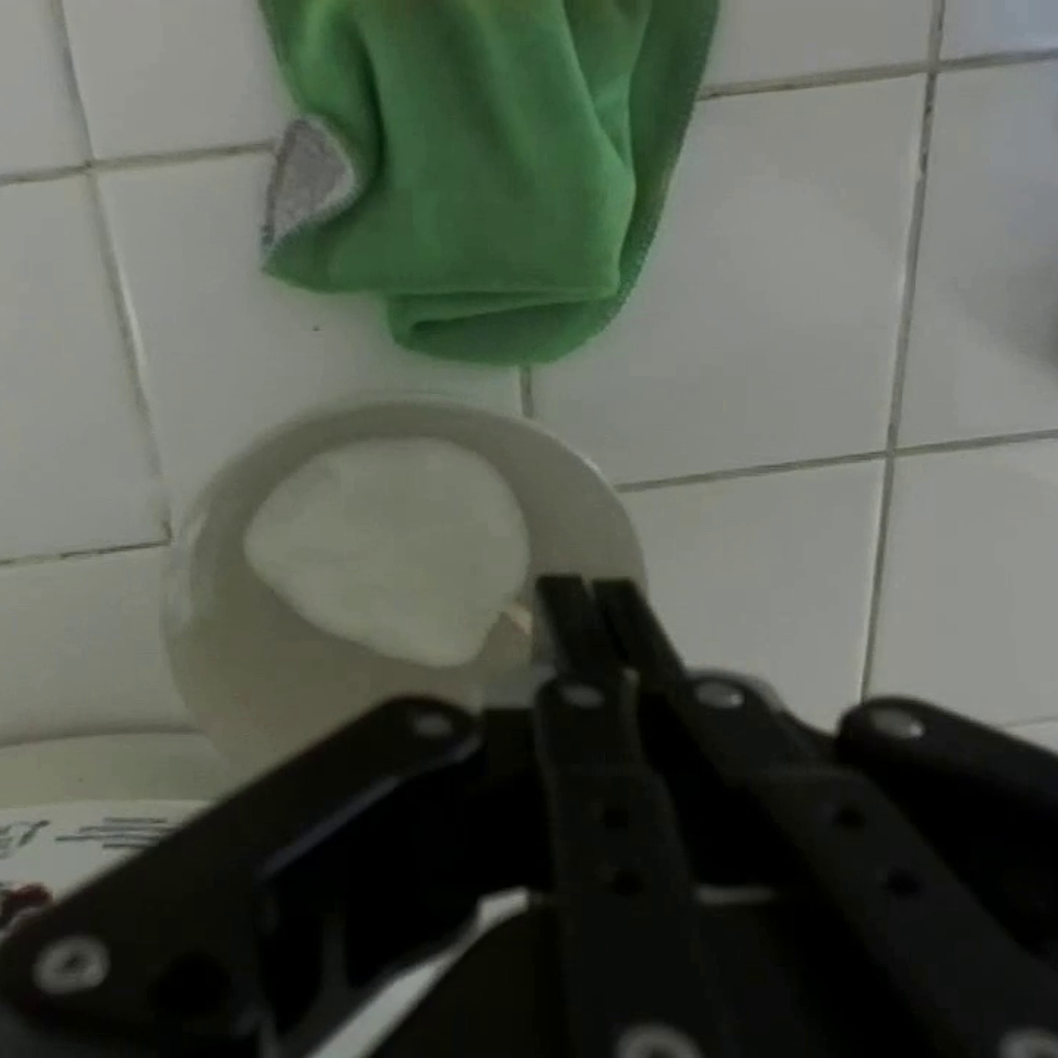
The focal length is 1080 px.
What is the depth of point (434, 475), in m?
0.295
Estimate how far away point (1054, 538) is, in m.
0.348
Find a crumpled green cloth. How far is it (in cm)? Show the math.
Location: (495, 190)
Edge pixels: (272, 183), (669, 183)
Size in the image = 669 - 272 = 397 px
Real size ≈ 10.5 cm
Depth = focal length * real size / size in the image = 1080 * 10.5 / 397 = 28.6 cm
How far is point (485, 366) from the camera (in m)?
0.311
